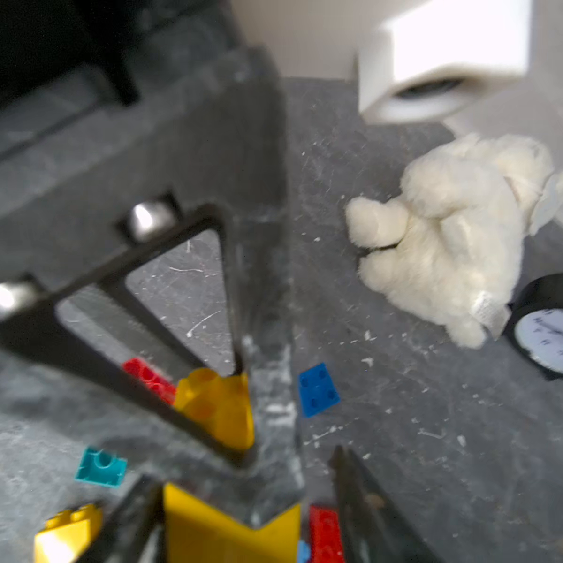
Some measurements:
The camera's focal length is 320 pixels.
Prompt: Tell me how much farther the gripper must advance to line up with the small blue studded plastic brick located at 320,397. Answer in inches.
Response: 5.0

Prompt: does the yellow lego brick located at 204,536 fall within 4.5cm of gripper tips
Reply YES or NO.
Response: YES

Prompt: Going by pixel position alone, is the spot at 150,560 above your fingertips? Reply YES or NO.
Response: NO

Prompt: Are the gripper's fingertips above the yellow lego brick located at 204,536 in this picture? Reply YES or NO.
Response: YES

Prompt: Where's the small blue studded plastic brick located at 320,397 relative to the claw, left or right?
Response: right

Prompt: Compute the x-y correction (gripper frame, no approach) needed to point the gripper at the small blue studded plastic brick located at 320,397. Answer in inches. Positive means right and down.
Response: 1.8, 4.1

